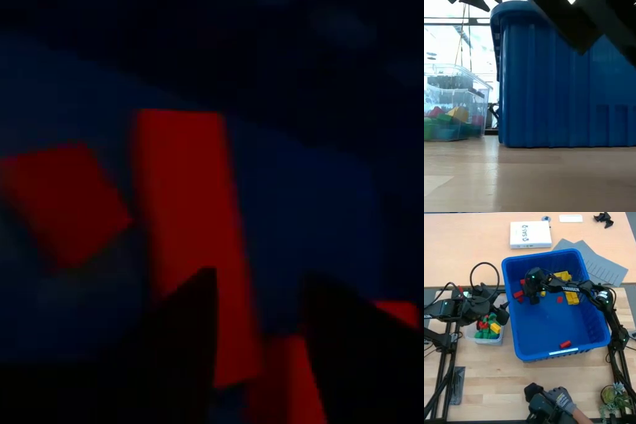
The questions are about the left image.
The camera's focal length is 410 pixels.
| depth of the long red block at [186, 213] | 12.6 centimetres. |
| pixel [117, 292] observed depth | 12.6 centimetres. |
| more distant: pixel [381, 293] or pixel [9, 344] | Pixel [381, 293]. |
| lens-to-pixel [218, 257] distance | 12.9 centimetres. |
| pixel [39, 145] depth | 12.3 centimetres. |
